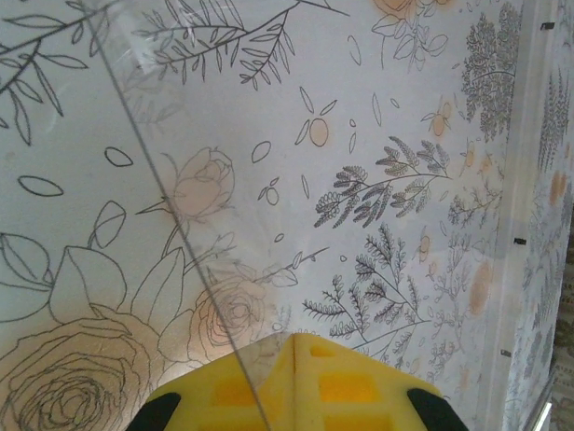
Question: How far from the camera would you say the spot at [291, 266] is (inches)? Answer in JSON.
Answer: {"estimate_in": 4.7}

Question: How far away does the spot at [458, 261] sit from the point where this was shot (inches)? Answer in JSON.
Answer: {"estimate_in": 8.8}

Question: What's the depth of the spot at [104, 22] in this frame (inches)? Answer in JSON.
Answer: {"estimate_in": 2.9}

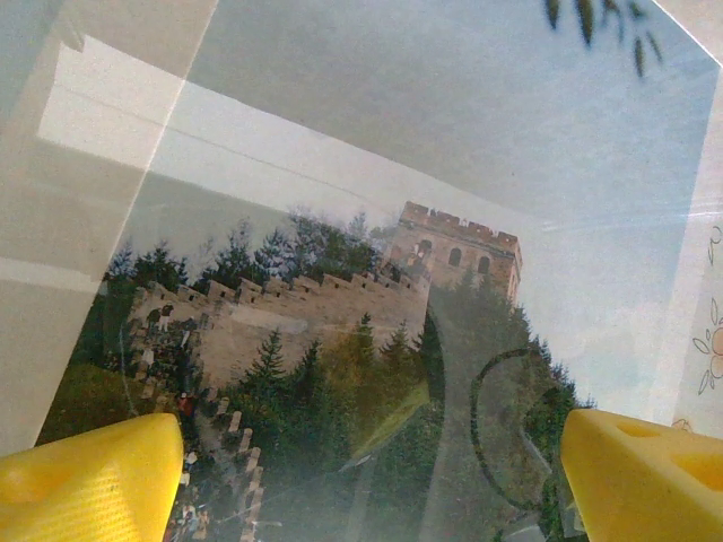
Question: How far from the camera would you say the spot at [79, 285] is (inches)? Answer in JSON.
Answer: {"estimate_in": 3.5}

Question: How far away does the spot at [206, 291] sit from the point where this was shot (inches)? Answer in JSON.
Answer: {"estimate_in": 3.8}

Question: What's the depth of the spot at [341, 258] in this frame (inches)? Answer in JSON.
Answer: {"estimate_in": 4.3}

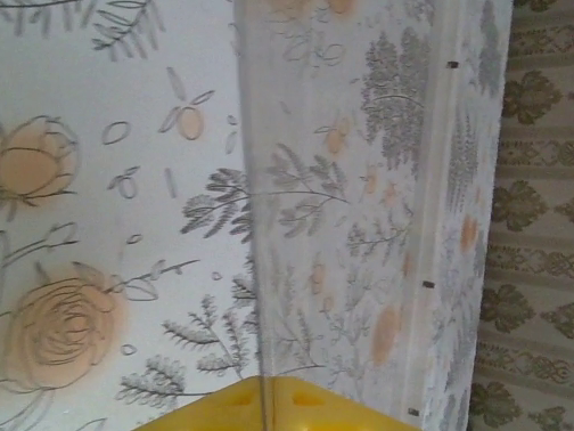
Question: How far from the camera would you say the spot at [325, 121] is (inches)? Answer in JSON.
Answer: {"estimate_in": 7.7}

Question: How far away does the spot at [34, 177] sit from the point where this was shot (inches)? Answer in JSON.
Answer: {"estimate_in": 3.6}

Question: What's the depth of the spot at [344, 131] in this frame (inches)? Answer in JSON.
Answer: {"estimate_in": 8.3}

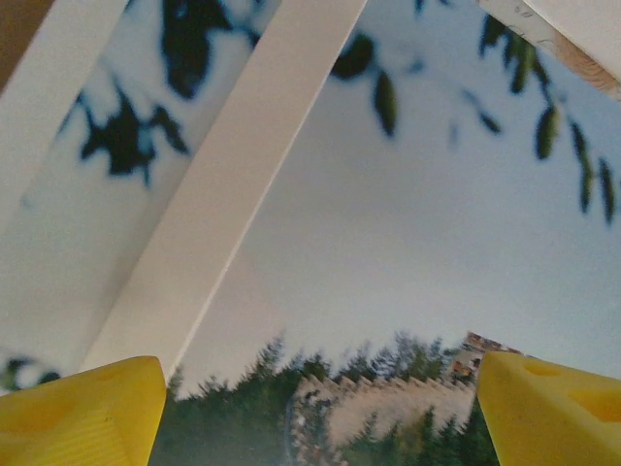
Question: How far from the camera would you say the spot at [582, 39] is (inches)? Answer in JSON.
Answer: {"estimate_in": 6.3}

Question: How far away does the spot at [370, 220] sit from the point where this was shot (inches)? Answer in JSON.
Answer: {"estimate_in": 5.3}

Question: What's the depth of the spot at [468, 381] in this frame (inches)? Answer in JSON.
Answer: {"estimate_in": 5.7}

